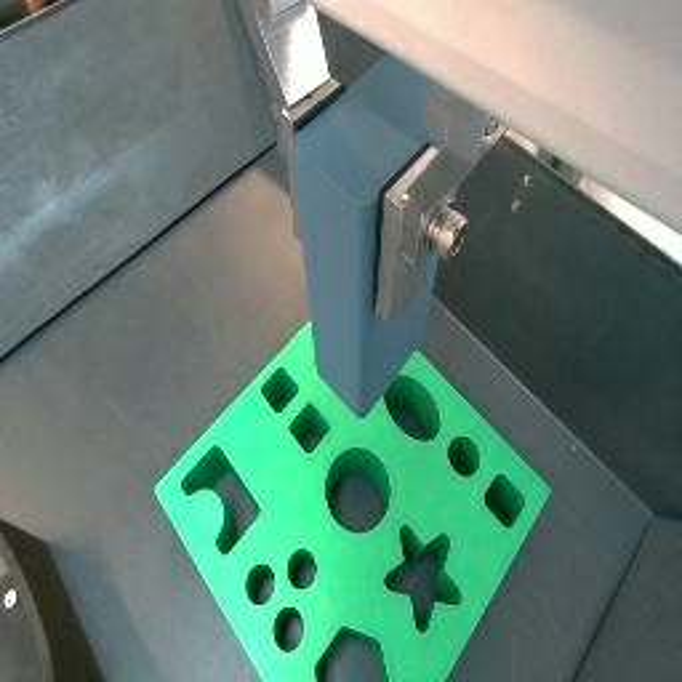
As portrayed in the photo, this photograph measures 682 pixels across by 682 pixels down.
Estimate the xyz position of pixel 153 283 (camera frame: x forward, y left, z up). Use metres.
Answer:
(0.485, 0.211, 0.050)

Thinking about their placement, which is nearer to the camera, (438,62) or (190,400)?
(438,62)

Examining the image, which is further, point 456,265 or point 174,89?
point 174,89

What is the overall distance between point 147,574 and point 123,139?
1.180 ft

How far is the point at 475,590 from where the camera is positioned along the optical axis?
0.305 metres

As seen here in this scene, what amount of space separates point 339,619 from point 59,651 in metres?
0.201

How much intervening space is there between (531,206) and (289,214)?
0.961ft

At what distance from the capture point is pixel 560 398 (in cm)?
39.7

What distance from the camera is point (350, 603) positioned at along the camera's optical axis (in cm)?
30.2

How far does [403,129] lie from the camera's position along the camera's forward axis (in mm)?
119

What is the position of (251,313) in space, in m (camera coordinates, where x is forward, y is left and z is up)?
(0.466, 0.091, 0.023)

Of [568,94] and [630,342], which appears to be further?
[630,342]

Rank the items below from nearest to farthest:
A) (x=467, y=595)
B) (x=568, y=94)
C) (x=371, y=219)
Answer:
1. (x=568, y=94)
2. (x=371, y=219)
3. (x=467, y=595)

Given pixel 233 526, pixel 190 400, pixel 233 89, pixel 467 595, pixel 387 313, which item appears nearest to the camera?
pixel 387 313

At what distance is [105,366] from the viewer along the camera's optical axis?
1.446 ft

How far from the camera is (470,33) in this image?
0.234 feet

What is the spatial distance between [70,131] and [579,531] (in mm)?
594

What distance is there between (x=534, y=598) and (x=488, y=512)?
7.9 cm

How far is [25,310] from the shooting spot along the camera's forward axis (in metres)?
0.448

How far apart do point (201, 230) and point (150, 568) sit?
298 mm

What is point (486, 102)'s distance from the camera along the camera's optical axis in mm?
75

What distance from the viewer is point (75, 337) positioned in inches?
17.97

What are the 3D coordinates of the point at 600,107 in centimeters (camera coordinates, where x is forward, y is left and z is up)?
(6.2, -4.0, 2.6)
